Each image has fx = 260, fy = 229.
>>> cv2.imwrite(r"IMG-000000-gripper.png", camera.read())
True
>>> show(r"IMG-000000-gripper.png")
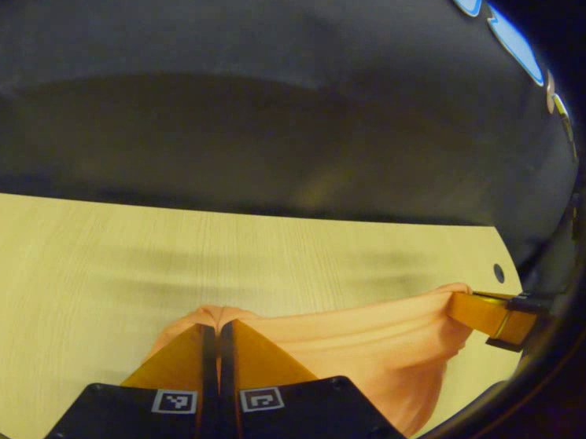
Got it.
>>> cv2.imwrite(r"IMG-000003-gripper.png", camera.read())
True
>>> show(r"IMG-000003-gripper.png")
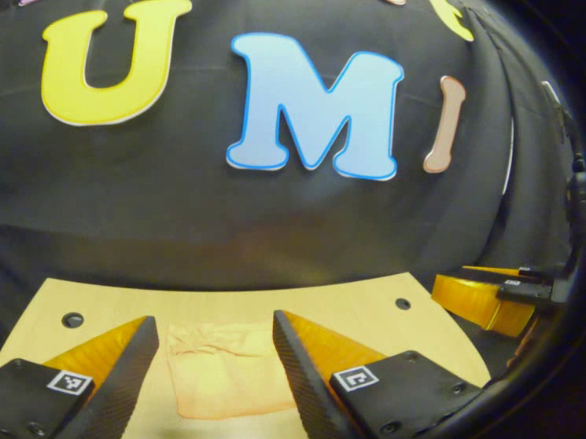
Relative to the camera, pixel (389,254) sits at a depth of 0.75 m.
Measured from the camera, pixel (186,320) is 0.51 m away.
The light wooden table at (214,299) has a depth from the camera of 0.60 m.
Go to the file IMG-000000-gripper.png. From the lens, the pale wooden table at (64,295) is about 0.17 m away.
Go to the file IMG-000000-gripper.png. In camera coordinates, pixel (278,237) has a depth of 0.32 m.
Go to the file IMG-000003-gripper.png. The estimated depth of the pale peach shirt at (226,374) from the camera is 0.40 m.
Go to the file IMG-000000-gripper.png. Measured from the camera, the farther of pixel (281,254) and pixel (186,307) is pixel (281,254).
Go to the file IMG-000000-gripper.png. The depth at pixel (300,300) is 0.27 m.
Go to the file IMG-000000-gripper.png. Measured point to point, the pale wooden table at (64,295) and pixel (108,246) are 0.09 m apart.
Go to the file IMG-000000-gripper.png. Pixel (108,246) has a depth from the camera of 0.23 m.
